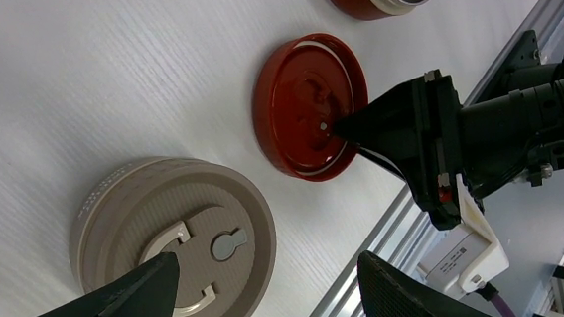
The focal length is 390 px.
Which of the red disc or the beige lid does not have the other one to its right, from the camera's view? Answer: The red disc
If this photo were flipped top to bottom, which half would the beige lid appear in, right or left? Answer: Left
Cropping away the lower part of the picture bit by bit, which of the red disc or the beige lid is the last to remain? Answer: The red disc
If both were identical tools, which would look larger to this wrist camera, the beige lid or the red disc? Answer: The beige lid
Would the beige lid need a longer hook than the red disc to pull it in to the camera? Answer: No
